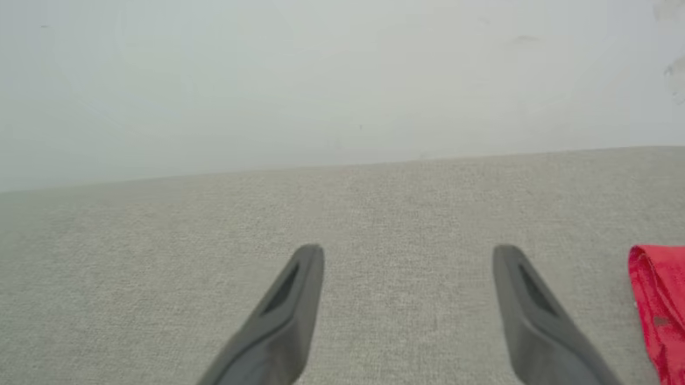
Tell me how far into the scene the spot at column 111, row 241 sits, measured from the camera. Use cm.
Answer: Roughly 40.3 cm from the viewpoint.
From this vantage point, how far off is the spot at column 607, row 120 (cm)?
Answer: 57.5 cm or so.
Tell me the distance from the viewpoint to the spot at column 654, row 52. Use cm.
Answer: Looks like 52.0 cm.
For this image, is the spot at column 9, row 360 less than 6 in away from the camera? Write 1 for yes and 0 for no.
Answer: 0
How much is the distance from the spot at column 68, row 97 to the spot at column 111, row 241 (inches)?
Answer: Best guess: 16.8 in.
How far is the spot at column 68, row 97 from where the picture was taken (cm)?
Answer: The depth is 72.2 cm.
